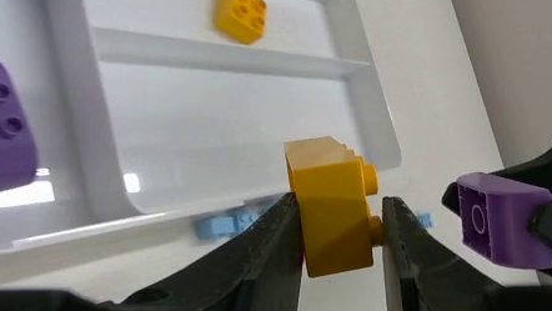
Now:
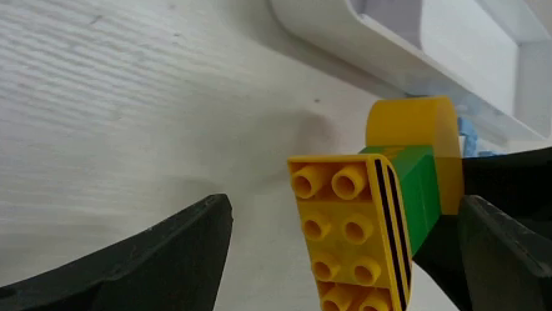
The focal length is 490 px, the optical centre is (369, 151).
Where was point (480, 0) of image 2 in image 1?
[263, 71]
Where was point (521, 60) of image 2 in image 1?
[351, 94]
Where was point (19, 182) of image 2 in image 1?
out of view
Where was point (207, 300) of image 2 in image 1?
on the gripper
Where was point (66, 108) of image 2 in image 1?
out of view
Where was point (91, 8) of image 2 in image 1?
out of view
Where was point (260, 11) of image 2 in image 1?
out of view
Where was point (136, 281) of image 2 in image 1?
on the gripper
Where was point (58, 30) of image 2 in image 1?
out of view
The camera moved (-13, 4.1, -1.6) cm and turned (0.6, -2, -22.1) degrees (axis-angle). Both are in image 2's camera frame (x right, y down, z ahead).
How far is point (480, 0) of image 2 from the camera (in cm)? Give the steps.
In image 1: (263, 71)
Lens distortion: small
Corrected for the turn = (263, 71) rotated by (-0.6, 2, 22.1) degrees = (317, 46)
Disparity in x = 317 − 480 = -163 px
Pixels from centre = 317 − 369 = -52 px
Depth = (focal length × move right − pixels from centre × move ahead) ÷ disparity = (490 × (-13) − (-52) × (-1.6)) ÷ (-163) = (-6370 − 83.2) ÷ (-163) = -6453.2 ÷ (-163) = 39.6 cm
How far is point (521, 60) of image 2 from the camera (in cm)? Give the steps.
In image 1: (351, 94)
Lens distortion: small
Corrected for the turn = (351, 94) rotated by (-0.6, 2, 22.1) degrees = (389, 100)
Disparity in x = 389 − 521 = -132 px
Pixels from centre = 389 − 369 = 20 px
Depth = (focal length × move right − pixels from centre × move ahead) ÷ disparity = (490 × (-13) − 20 × (-1.6)) ÷ (-132) = (-6370 − (-32)) ÷ (-132) = -6338 ÷ (-132) = 48.0 cm
